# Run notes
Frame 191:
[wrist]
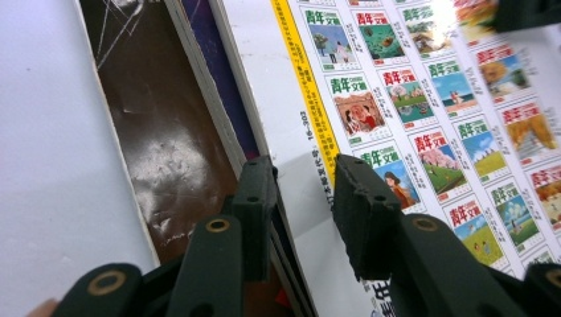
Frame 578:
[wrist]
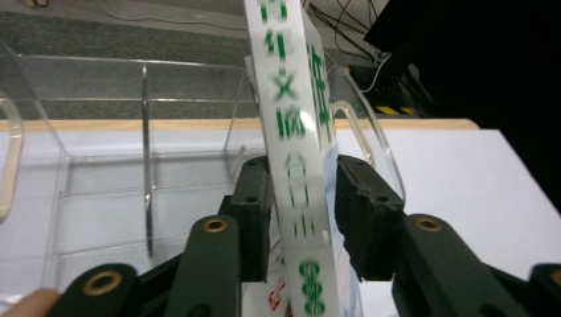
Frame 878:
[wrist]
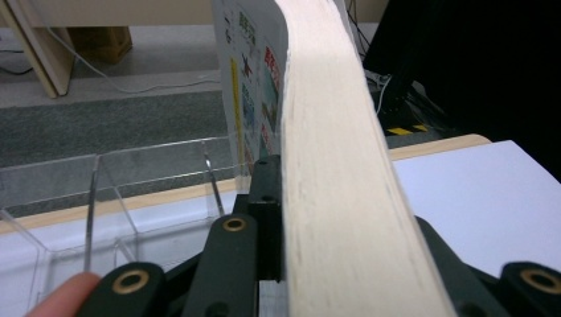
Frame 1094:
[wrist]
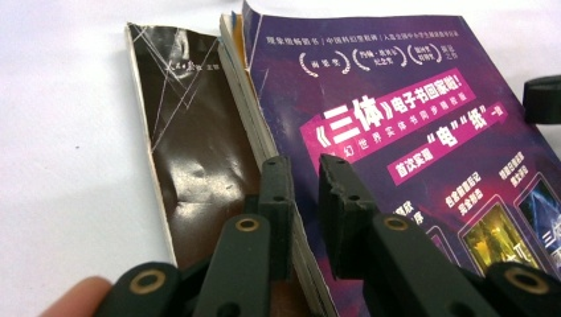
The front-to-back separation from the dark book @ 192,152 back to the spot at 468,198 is 2.8 centimeters.
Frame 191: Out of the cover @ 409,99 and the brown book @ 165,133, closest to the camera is the brown book.
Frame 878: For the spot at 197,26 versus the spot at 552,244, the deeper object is the spot at 197,26.
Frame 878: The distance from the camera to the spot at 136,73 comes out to 154.8 centimeters.
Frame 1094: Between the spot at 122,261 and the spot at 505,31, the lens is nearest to the spot at 122,261.
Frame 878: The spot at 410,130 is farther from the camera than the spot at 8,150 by 36.8 centimeters.
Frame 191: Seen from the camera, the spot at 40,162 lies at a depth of 11.6 centimeters.
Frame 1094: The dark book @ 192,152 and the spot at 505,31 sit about 31.3 centimeters from each other.
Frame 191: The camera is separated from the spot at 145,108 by 13.0 centimeters.
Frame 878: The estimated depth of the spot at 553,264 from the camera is 34.7 centimeters.
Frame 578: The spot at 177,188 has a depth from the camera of 29.9 centimeters.
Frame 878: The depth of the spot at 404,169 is 41.7 centimeters.
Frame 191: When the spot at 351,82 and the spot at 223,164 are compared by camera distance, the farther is the spot at 351,82.
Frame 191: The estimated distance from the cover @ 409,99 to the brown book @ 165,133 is 14.1 centimeters.
